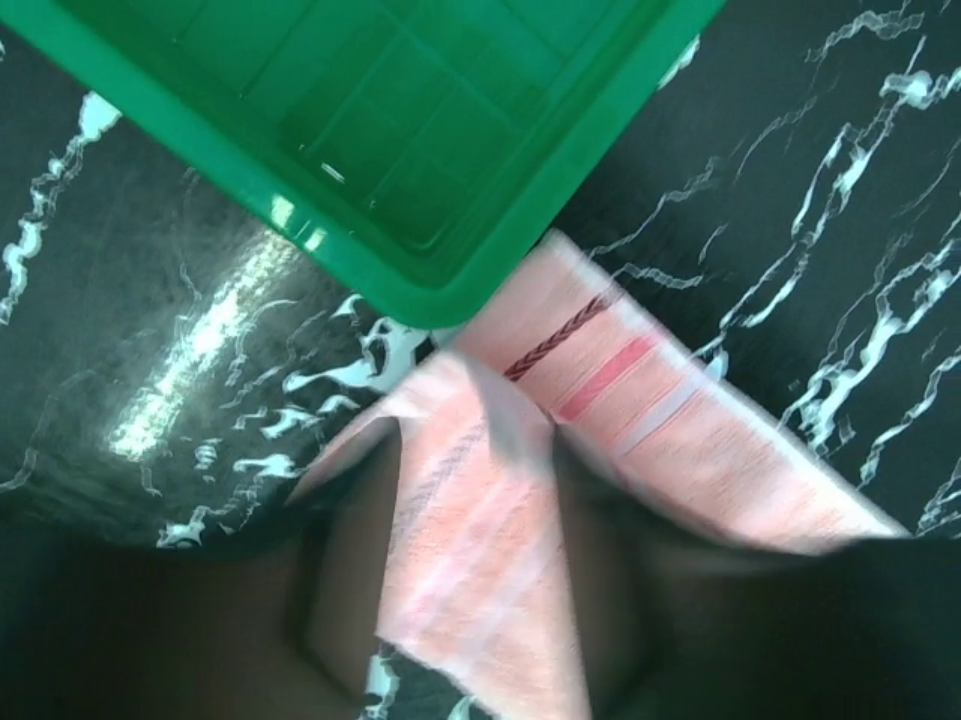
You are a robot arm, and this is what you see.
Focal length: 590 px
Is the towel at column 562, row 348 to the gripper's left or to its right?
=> right
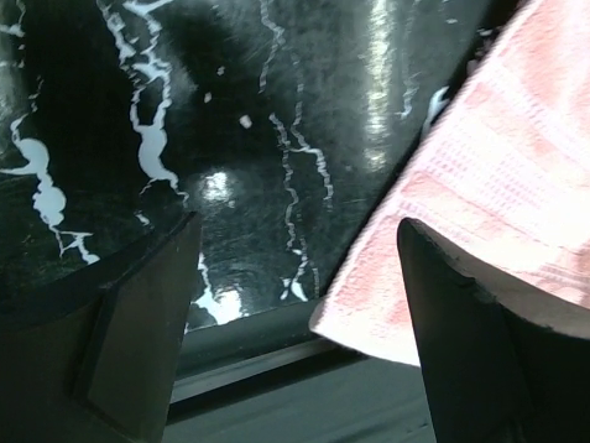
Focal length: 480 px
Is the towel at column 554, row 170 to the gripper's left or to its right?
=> right
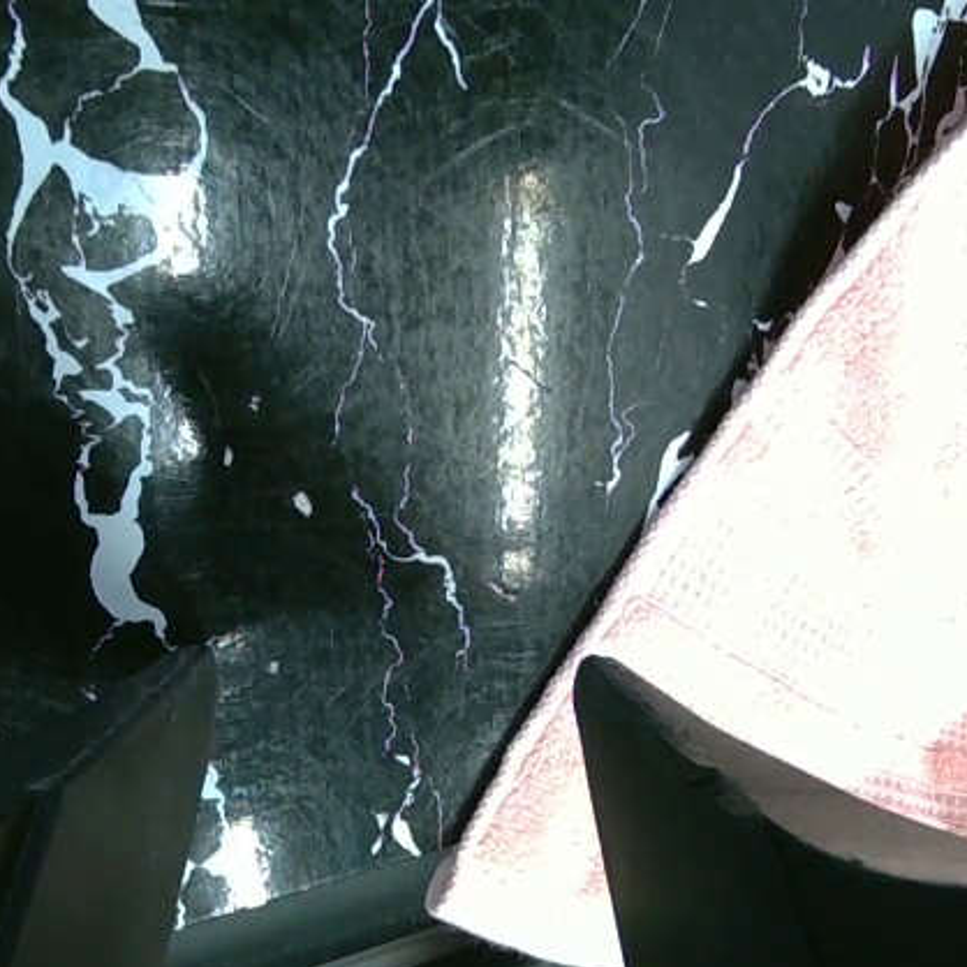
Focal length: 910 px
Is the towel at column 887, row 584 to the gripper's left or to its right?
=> right
